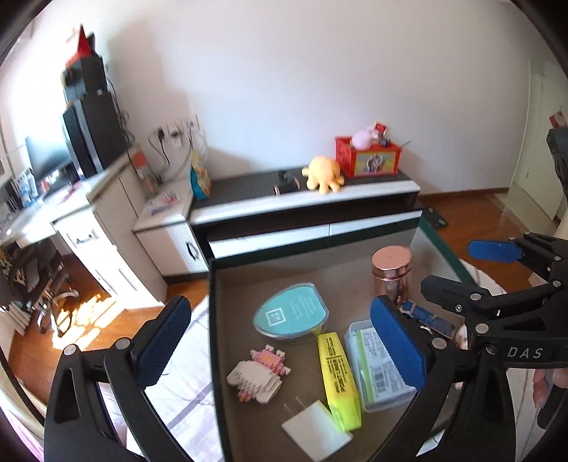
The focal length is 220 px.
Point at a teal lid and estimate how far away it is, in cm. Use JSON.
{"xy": [296, 310], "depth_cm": 20.0}
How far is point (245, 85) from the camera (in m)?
0.899
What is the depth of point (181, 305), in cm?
9.5
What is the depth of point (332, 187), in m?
0.990
